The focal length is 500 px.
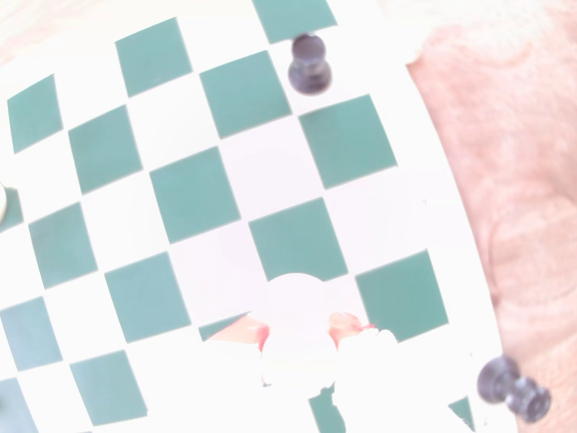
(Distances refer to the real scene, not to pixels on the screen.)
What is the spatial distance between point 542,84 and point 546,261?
94mm

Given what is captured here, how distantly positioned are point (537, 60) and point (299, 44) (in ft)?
0.444

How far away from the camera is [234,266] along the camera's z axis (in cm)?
22.1

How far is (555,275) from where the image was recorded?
215mm

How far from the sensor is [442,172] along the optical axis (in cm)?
22.1

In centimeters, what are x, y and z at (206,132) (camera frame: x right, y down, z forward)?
(-3.8, -3.9, 22.7)

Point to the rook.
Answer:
(297,303)

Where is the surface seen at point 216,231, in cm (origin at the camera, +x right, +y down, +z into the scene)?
(-3.2, 0.7, 22.3)

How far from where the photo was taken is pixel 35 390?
22.0cm

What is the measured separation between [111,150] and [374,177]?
12.6cm

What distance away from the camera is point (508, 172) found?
8.66 inches

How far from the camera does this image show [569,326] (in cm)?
21.2

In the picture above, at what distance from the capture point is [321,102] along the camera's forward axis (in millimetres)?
226

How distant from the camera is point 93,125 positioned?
0.230 metres

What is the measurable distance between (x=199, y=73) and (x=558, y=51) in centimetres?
19.8
